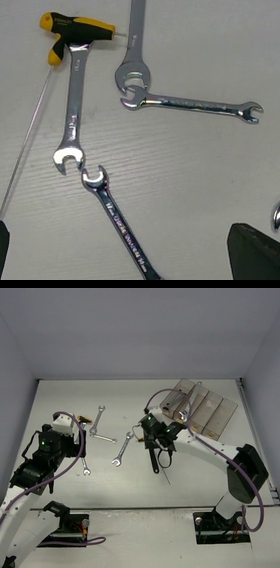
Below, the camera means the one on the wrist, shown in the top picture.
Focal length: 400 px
Which has the lower depth value, pixel (85,25) or pixel (102,269)? Use a full sentence.

Depth-wise, of pixel (85,25) and pixel (102,269), the nearer is pixel (102,269).

Find the distance between pixel (194,242) and the camera. [centimeters] Use a full sentence.

The z-distance from the camera to pixel (194,242) is 34.4 cm.

how far away is pixel (145,183) from the camera in this shot
[centimeters] Use a full sentence.

Pixel (145,183) has a depth from the camera of 36.3 cm.

Depth to pixel (124,116), please. [centimeters] Use a full sentence.

The picture puts pixel (124,116) at a depth of 38.5 cm.

Identify the one closer to the camera: pixel (273,245) or pixel (76,76). Use a full sentence.

Between pixel (76,76) and pixel (273,245), the nearer to the camera turns out to be pixel (273,245).

